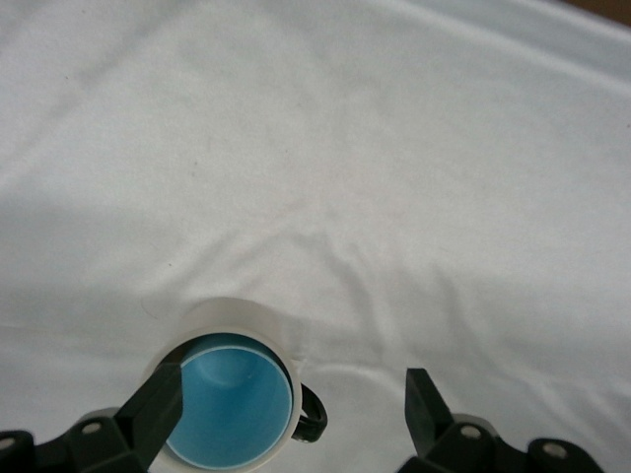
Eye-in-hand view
**Question:** In image terms, is the white cloth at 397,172 left of the end effector?
[A] No [B] Yes
**Answer:** [A] No

**Question:** What lateral correction lines the TCP up with the blue cup at 238,394?
[A] right 2.0 in [B] left 2.0 in
**Answer:** [B] left 2.0 in

**Question:** vertical distance from gripper axis to the blue cup at 238,394 (gripper frame)?
[A] down 2.5 in [B] up 2.5 in
**Answer:** [A] down 2.5 in

**Question:** For alignment with the white cloth, how much vertical motion in the tool frame does the gripper need?
[A] down 4.1 in [B] up 4.1 in
**Answer:** [B] up 4.1 in

**Question:** If the hand keeps moving straight where it points, how far until the fingertips are level with the white cloth?
[A] 3.2 in [B] 12.1 in [C] 23.3 in [D] 6.2 in
**Answer:** [D] 6.2 in

